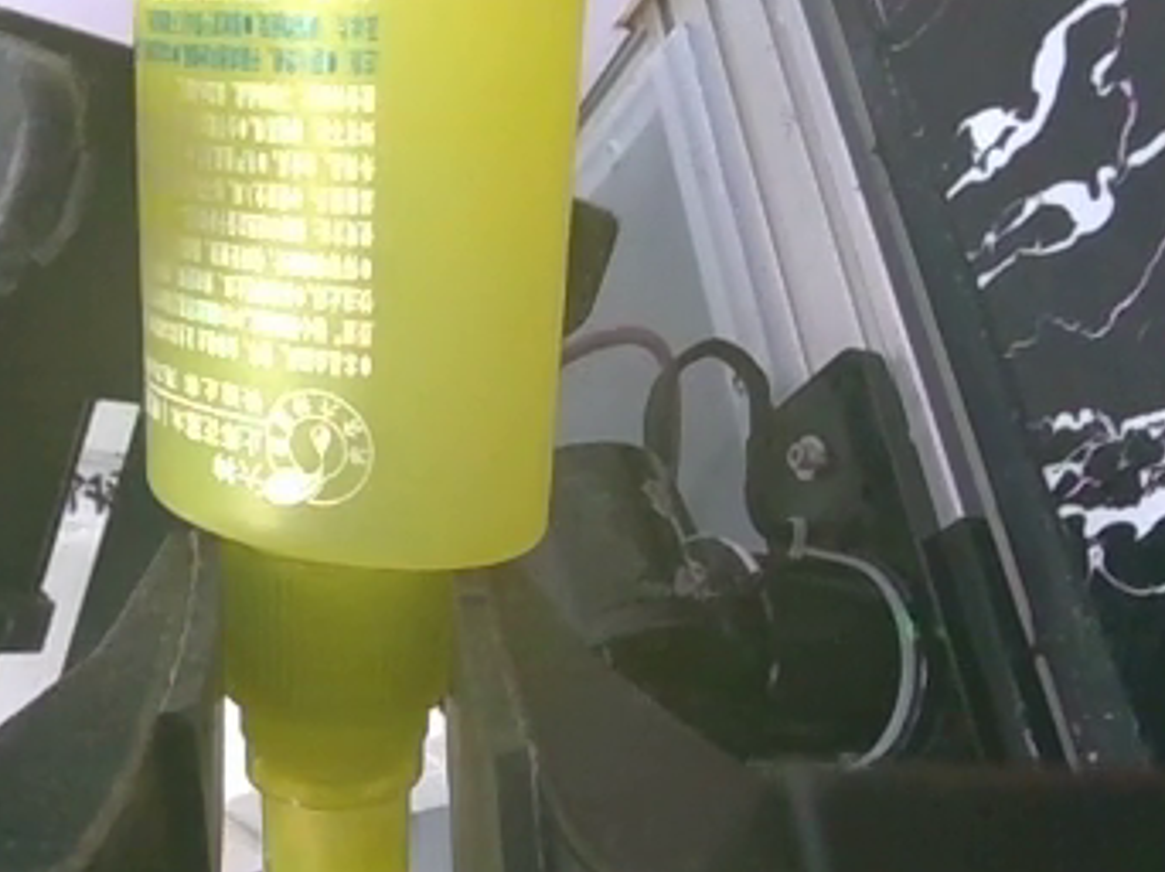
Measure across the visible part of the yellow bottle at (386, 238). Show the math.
Physical span: about 3.6 cm
Opposite edges: (144, 238), (563, 238)
Span in the image = 563 - 144 = 419 px
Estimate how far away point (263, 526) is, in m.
0.127
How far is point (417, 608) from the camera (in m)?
0.133
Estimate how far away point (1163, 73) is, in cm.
38.7
